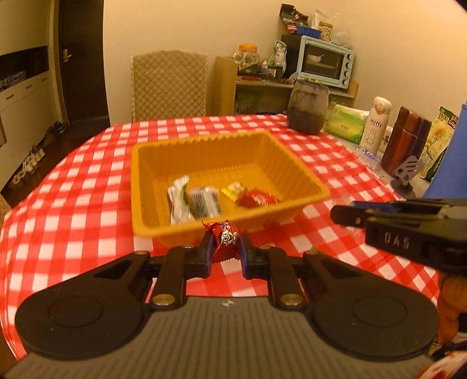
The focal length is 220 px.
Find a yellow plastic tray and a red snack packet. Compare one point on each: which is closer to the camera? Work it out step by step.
Yellow plastic tray: at (253, 159), depth ≈ 45.2 cm
Red snack packet: at (226, 233), depth ≈ 14.5 cm
Compare the depths: 14.5 < 45.2
Answer: red snack packet
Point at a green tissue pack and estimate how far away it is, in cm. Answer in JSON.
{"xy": [344, 123], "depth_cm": 64.8}
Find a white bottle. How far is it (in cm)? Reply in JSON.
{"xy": [378, 117], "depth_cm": 50.5}
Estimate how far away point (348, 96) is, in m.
1.250
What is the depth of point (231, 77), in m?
1.052
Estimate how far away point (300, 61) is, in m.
1.109
